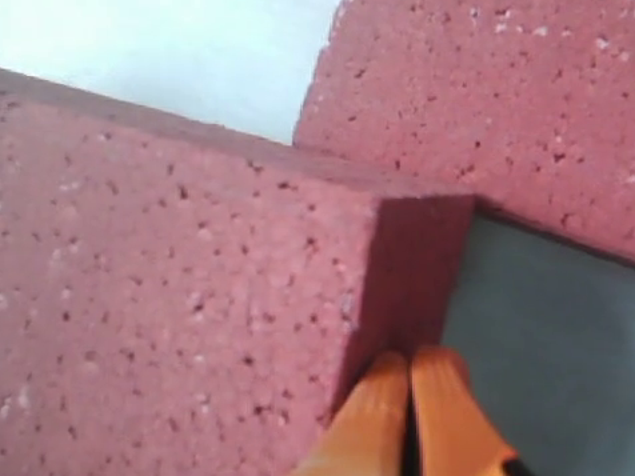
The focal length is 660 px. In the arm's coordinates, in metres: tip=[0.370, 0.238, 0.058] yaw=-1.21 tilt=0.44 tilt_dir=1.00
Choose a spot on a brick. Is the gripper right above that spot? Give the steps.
Brick: at (198, 279)
Going straight down, the gripper lands at: (477, 333)
Offset right in the picture ≈ -0.032 m
Offset up in the picture ≈ 0.023 m
Picture right, in the arm's axes = (cos(yaw), sin(yaw)) = (cos(-1.21), sin(-1.21)) = (0.353, -0.936)
Picture up, in the arm's axes = (-sin(yaw), cos(yaw)) = (0.936, 0.353)
Move = offset right × picture right + offset up × picture up = -0.032 × (0.353, -0.936) + 0.023 × (0.936, 0.353) = (0.010, 0.038) m
New position = tip + move = (0.370, 0.238) + (0.010, 0.038) = (0.380, 0.276) m
Length of the move = √(0.010² + 0.038²) = 0.039 m
Lined up (within 0.02 m)? 0.039 ≥ 0.02, so no
